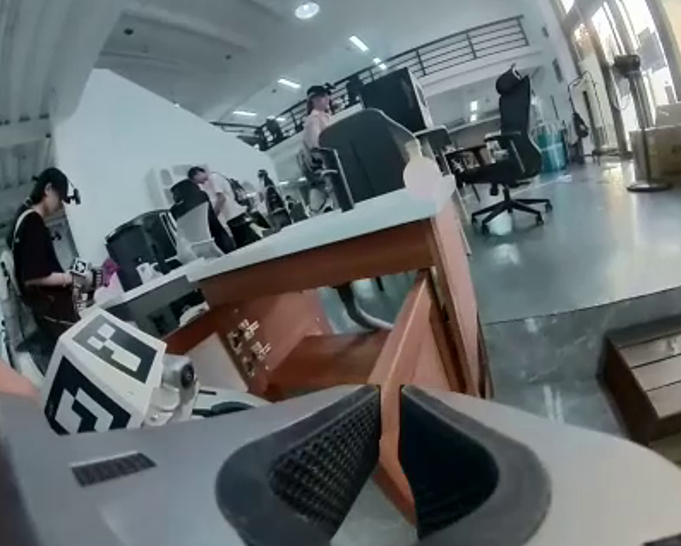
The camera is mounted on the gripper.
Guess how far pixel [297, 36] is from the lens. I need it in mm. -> roughly 5637 mm
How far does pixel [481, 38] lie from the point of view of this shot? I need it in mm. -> roughly 3884 mm
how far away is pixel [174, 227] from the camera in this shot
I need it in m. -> roughly 2.426 m
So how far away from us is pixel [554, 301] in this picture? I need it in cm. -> roughly 67.3 cm
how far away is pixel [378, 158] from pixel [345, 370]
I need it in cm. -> roughly 79.3 cm
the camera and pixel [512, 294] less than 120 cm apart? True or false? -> true
